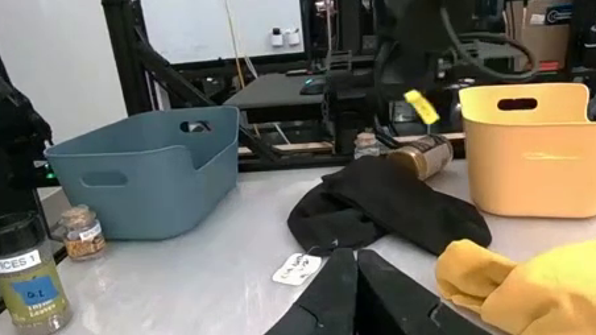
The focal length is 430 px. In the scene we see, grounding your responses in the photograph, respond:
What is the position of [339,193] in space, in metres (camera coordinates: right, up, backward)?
(0.049, -0.031, -0.501)

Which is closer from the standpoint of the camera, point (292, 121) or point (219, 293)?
point (219, 293)

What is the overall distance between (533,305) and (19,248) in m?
0.396

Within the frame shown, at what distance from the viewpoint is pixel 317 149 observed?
33.40 inches

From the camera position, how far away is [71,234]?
0.492 metres

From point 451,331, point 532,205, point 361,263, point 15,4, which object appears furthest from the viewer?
point 15,4

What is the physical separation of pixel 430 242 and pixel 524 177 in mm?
151

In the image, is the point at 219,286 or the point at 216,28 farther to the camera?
the point at 216,28

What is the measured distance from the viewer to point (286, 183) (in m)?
0.698

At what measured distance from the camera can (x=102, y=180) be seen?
49.9cm

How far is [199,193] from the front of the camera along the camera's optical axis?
517 mm

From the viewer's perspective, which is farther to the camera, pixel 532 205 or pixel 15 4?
pixel 15 4

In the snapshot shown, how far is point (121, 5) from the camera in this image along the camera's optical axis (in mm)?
688

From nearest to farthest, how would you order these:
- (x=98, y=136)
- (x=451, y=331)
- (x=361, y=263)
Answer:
1. (x=451, y=331)
2. (x=361, y=263)
3. (x=98, y=136)

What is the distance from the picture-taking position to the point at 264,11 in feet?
10.503

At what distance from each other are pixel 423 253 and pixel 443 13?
0.233m

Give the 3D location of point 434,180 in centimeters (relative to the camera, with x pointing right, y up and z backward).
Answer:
(20.9, -2.0, -65.2)

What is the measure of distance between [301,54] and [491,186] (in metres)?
2.902

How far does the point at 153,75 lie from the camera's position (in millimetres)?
749

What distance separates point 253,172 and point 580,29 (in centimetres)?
219.0

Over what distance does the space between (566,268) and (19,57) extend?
3.335 m

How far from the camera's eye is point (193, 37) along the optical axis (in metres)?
3.368

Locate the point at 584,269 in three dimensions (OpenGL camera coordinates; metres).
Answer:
(0.212, -0.075, -0.304)
